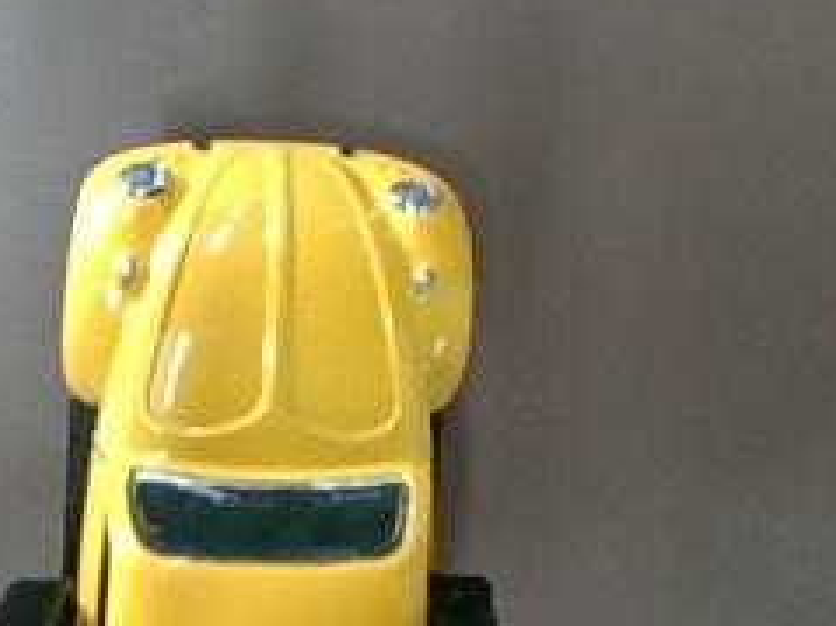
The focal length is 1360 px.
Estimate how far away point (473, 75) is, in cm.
18.5
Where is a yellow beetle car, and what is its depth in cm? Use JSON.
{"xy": [267, 295], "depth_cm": 14.3}
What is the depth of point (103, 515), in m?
0.141
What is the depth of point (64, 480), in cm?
18.5
